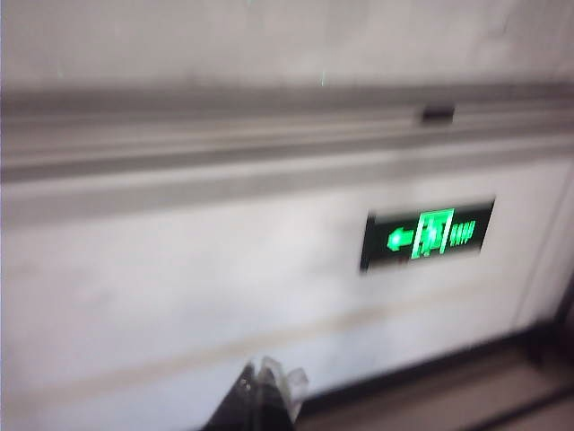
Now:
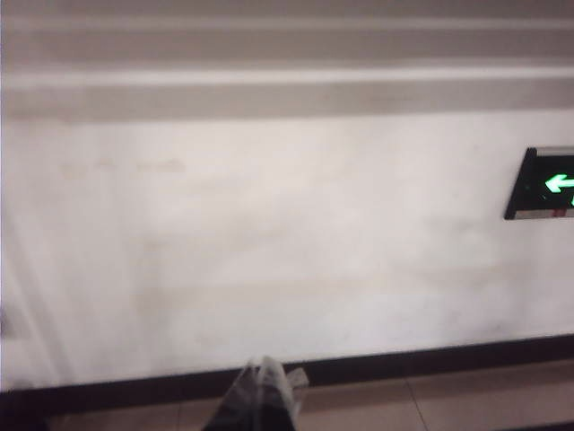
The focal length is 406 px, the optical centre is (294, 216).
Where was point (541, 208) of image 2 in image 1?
[389, 261]
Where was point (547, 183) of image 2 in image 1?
[388, 245]
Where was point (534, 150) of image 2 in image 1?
[373, 218]
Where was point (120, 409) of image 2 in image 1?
out of view
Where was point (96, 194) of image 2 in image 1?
out of view
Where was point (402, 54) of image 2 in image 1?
[248, 152]
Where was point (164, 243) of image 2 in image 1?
[23, 345]
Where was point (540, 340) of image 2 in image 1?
[407, 370]
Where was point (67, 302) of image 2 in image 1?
out of view
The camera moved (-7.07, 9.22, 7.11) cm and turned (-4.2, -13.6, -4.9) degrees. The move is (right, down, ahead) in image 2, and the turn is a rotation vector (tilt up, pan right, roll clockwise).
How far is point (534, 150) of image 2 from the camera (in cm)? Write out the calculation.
Match in image 1: (373, 218)
Lens distortion: small
Without the rotation = (373, 218) rotated by (4.2, 13.6, 4.9) degrees = (481, 199)
Shift in x = 481 − 534 = -53 px
Pixels from centre = 481 − 294 = 187 px
Depth = (focal length × move right − pixels from centre × move ahead) / shift = (406 × (-7.07) − 187 × 7.11) / (-53) = (-2870.42 − 1329.57) / (-53) = -4199.99 / (-53) = 79.2 cm
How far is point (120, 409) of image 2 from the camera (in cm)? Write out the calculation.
Match in image 1: out of view, so can't triangulate
Depth ≈ 106.6 cm
